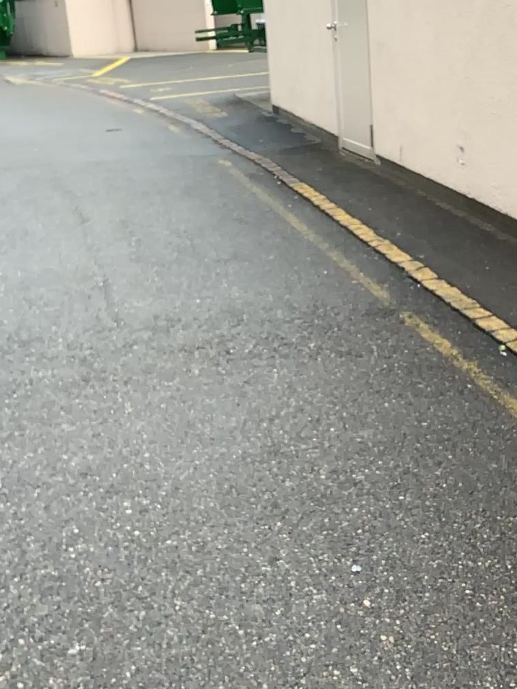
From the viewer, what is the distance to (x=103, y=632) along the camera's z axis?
282cm

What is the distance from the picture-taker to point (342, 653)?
268 cm

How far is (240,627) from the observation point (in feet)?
9.23

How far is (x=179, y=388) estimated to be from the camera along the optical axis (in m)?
4.44

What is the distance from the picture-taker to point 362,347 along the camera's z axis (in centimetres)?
477

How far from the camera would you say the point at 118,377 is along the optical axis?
15.1 feet

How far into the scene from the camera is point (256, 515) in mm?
3384

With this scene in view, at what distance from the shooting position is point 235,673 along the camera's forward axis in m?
2.63

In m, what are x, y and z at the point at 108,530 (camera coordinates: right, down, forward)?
(-0.45, 0.56, 3.34)

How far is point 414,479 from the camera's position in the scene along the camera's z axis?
358cm
